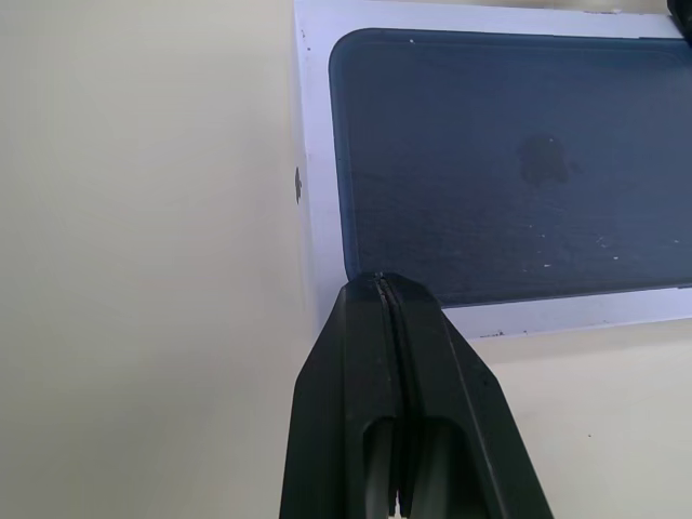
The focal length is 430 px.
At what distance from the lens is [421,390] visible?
6.0 cm

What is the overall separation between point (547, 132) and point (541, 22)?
0.117ft

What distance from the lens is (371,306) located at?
0.076 metres

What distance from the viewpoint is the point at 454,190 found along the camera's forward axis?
0.105m

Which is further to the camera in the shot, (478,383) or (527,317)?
(527,317)

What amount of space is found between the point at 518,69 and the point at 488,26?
0.049 feet

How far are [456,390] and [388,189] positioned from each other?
2.17 inches

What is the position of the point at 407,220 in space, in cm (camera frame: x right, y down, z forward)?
(1.6, -0.9, 10.2)

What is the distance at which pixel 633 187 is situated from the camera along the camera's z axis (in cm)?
11.2

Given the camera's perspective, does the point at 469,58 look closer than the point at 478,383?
No

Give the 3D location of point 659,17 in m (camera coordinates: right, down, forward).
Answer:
(0.101, -0.077, 0.134)

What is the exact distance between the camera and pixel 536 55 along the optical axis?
0.117 m

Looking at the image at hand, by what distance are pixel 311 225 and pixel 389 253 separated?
0.019 metres

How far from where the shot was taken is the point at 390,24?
0.368ft

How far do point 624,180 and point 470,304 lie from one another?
0.057 meters

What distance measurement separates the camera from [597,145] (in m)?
0.114

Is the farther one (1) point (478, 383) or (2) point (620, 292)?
(2) point (620, 292)

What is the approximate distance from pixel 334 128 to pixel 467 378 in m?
0.066

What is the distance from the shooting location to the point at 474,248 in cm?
10.3

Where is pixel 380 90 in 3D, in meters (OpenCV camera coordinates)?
(0.010, -0.043, 0.108)

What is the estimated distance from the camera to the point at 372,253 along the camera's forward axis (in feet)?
0.325
